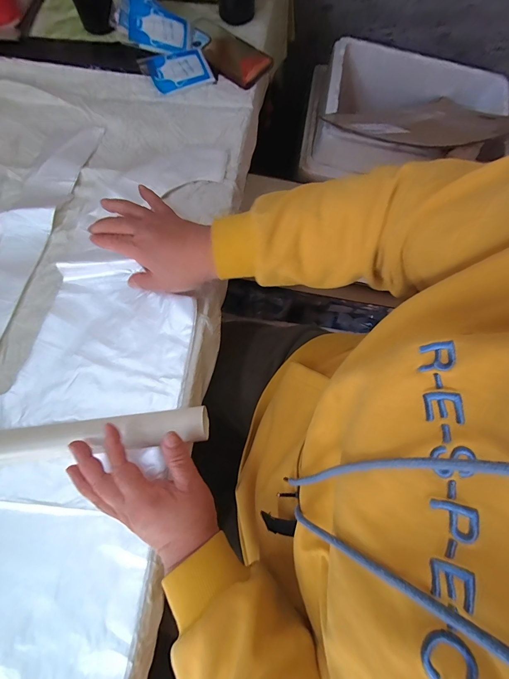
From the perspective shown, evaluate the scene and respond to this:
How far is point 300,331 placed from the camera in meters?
0.533

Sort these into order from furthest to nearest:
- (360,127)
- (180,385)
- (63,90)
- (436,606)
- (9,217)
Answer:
(360,127) > (63,90) > (9,217) > (180,385) > (436,606)

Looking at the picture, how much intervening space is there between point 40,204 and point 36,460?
346 mm

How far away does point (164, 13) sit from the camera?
0.493m

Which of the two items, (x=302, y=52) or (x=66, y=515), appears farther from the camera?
(x=302, y=52)

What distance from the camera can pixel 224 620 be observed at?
253mm

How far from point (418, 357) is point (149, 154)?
0.469 metres

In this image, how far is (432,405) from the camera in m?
0.196

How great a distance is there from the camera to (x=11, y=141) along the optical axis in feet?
1.557

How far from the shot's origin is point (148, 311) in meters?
0.413

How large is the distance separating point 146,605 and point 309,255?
413mm

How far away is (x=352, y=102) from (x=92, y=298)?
74.7cm

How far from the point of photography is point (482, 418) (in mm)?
171

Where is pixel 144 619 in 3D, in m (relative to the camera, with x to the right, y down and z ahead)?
(-0.118, 0.299, 0.334)

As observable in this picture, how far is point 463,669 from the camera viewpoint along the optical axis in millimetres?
142

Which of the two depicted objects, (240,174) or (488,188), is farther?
(240,174)

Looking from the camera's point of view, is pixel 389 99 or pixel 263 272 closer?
pixel 263 272

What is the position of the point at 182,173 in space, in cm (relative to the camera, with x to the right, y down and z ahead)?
(-10.6, -24.3, 46.1)

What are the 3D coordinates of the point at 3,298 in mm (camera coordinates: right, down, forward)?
(-333, -54, 416)

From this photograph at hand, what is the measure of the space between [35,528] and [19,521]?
0.063 feet

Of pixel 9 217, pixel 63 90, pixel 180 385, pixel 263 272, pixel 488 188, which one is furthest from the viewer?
pixel 63 90

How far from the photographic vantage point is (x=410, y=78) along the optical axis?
0.746 meters

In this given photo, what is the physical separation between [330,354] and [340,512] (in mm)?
251
